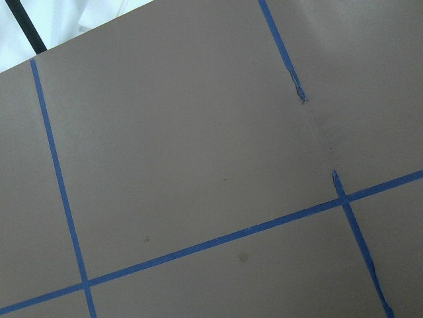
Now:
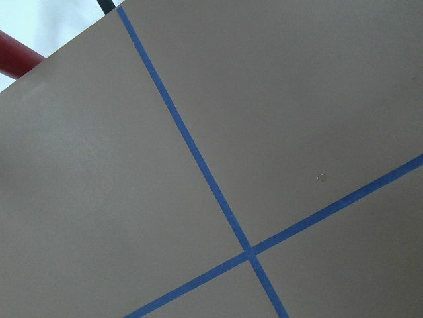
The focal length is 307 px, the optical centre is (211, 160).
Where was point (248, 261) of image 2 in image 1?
[83, 290]
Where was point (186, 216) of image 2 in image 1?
[47, 246]
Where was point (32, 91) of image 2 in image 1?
out of view
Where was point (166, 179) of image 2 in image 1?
[39, 214]
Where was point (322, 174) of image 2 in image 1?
[146, 237]
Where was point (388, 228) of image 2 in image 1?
[180, 287]
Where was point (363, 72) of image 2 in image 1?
[193, 165]
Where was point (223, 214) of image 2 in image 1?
[73, 251]
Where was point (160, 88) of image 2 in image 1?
[49, 139]
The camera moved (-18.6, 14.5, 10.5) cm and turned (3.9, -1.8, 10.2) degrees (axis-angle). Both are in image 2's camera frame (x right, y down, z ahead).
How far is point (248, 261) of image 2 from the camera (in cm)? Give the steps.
Match in image 1: (83, 290)
Lens distortion: small
Without the rotation = (83, 290) rotated by (-3.9, 1.8, -10.2) degrees = (117, 334)
Parallax in x = 117 - 248 = -131 px
Pixels from centre = 117 - 211 = -94 px
Depth = (focal length × move right - pixels from centre × move ahead) / parallax = (307 × (-18.6) - (-94) × 10.5) / (-131) = (-5710.2 - (-987)) / (-131) = -4723.2 / (-131) = 36.1 cm
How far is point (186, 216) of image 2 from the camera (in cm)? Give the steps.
Match in image 1: (47, 246)
Lens distortion: small
Without the rotation = (47, 246) rotated by (-3.9, 1.8, -10.2) degrees = (75, 295)
Parallax in x = 75 - 186 = -111 px
Pixels from centre = 75 - 211 = -136 px
Depth = (focal length × move right - pixels from centre × move ahead) / parallax = (307 × (-18.6) - (-136) × 10.5) / (-111) = (-5710.2 - (-1428)) / (-111) = -4282.2 / (-111) = 38.6 cm
